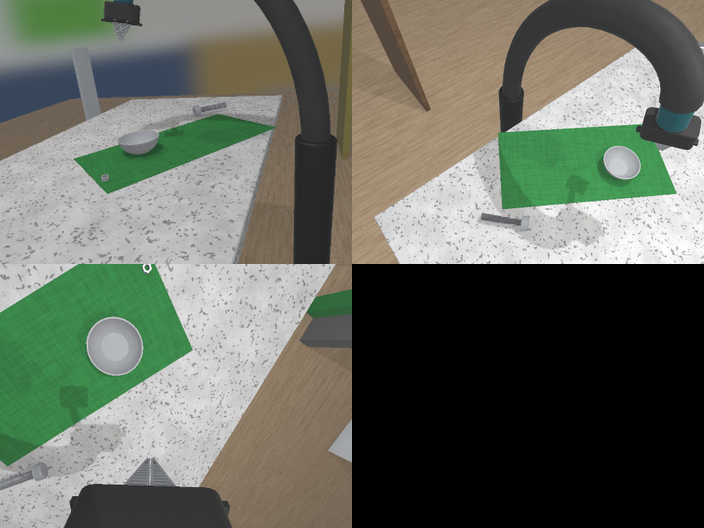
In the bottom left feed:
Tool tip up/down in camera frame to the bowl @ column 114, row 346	Up.
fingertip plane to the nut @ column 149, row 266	0.300 m.
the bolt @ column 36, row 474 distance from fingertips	0.372 m.
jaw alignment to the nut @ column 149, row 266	0.008 m left, 0.230 m up.
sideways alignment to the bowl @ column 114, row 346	0.082 m left.
